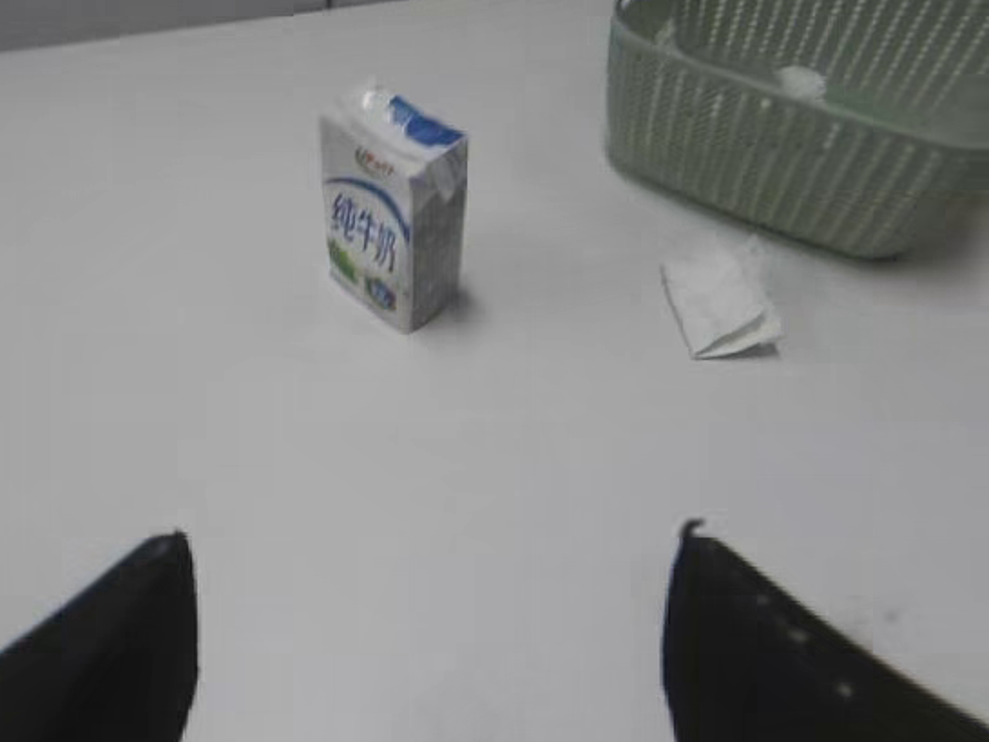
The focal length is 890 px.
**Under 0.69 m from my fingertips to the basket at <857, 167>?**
yep

